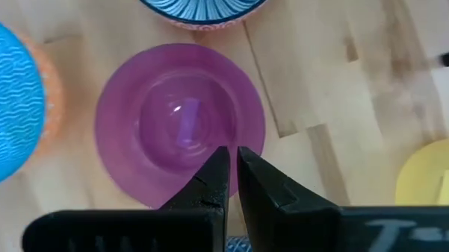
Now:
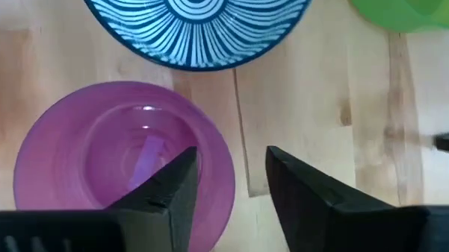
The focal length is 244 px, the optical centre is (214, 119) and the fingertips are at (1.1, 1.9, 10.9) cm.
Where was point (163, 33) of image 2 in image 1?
[185, 9]
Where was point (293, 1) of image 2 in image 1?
out of view
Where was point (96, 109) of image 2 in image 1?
[140, 83]
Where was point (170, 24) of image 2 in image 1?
[188, 2]
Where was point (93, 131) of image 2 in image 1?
[142, 104]
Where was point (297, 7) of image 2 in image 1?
out of view
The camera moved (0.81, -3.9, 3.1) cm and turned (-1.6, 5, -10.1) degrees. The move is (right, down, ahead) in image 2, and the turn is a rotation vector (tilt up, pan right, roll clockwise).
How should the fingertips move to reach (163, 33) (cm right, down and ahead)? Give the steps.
In image 1: (185, 9)
Lens distortion: small
With the camera's turn undone = (185, 9) rotated by (1.6, -5, 10.1) degrees = (184, -6)
Shift in y = -6 - 33 = -39 px
Pixels from centre = -6 - 119 = -125 px
Depth = (focal length · move down - pixels from centre · move ahead) / shift = (244 · (-3.9) - (-125) · 3.1) / (-39) = (-951.6 - (-387.5)) / (-39) = -564.1 / (-39) = 14.5 cm
Right of the camera = (x - centre x) · depth / focal length = (163 - 214) · 14.5 / 244 = -3.0 cm
Down from the camera = (y - centre y) · depth / focal length = (33 - 119) · 14.5 / 244 = -5.1 cm
From the fingertips = (right, down, depth) - fingertips = (-3.0, -5.1, 14.5) - (1.1, 1.9, 10.9) = (-4.1, -7.0, 3.6) cm
Between the fingers? no
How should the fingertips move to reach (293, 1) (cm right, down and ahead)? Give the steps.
In image 1: out of view, so can't triangulate
Depth ≈ 11.7 cm
Right of the camera = (x - centre x) · depth / focal length = (293 - 214) · 11.7 / 244 = 3.8 cm
Down from the camera = (y - centre y) · depth / focal length = (1 - 119) · 11.7 / 244 = -5.7 cm
From the fingertips = (right, down, depth) - fingertips = (3.8, -5.7, 11.7) - (1.1, 1.9, 10.9) = (2.7, -7.6, 0.8) cm
Between the fingers? no
